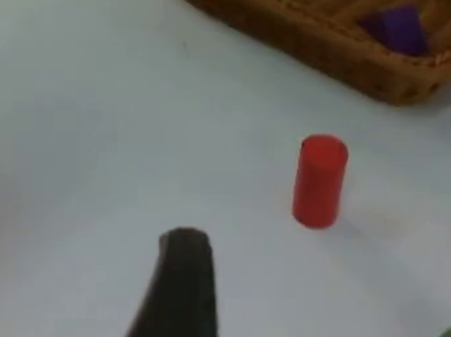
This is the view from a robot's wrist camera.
Input: Tell me if the red cylinder would slide into a 1cm opening without touching the sides.
Output: no
Input: How far back from the lens is the red cylinder?
Output: 47.7cm or so.
Input: Give me the range from the camera to the purple block.
Output: Around 63.6cm.
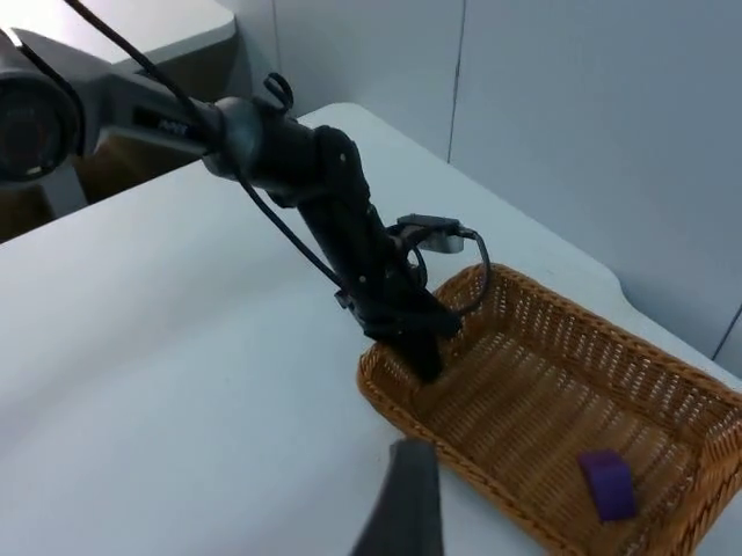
Input: Tell me if the purple block would slide into a 2.2cm opening without touching the sides.
Output: no
Input: How far back from the lens is the purple block?
Output: 58.7cm or so.
